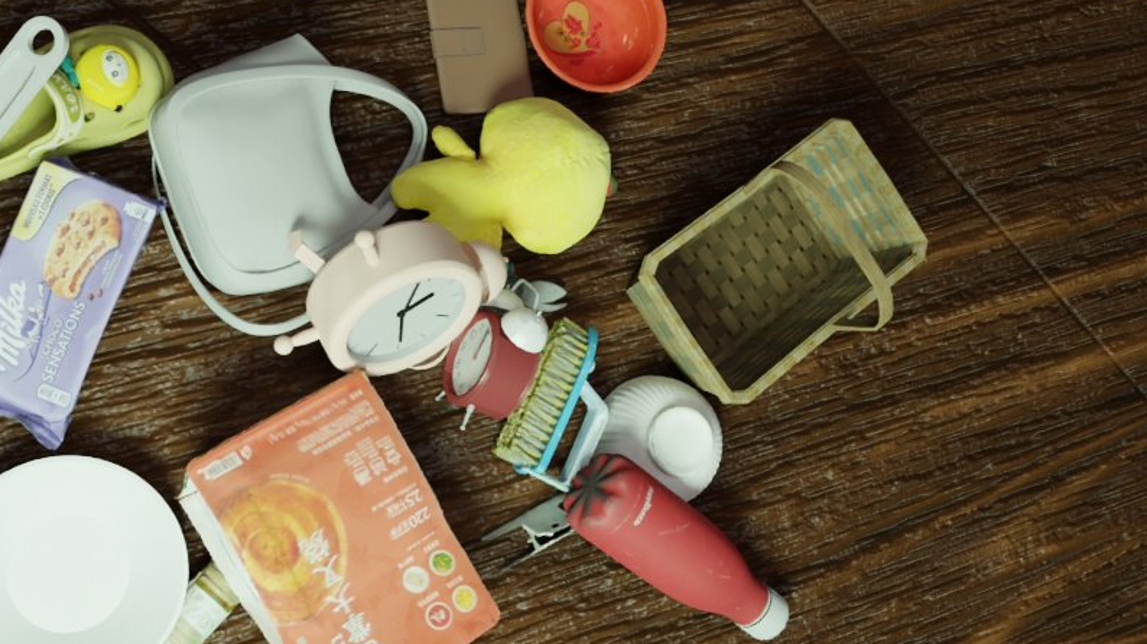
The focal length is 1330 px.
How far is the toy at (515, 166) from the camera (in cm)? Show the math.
Edge pixels: (389, 186), (612, 186)
Real size across the view ≈ 18.5 cm
Size in pixels = 612 - 389 = 223 px
Depth = focal length × real size / size in pixels = 1330 × 18.5 / 223 = 110.3 cm
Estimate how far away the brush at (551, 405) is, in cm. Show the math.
Edge pixels: (595, 329), (521, 474)
Real size across the view ≈ 13.7 cm
Size in pixels = √((595 - 521)² + (474 - 329)²) = 163 px
Depth = focal length × real size / size in pixels = 1330 × 13.7 / 163 = 111.8 cm
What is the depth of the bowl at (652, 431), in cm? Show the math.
Edge pixels: (605, 396), (721, 461)
Real size across the view ≈ 11.4 cm
Size in pixels = √((721 - 605)² + (461 - 396)²) = 133 px
Depth = focal length × real size / size in pixels = 1330 × 11.4 / 133 = 114.0 cm
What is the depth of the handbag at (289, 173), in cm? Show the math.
Edge pixels: (391, 84), (209, 309)
Real size across the view ≈ 23.3 cm
Size in pixels = √((391 - 209)² + (309 - 84)²) = 289 px
Depth = focal length × real size / size in pixels = 1330 × 23.3 / 289 = 107.2 cm
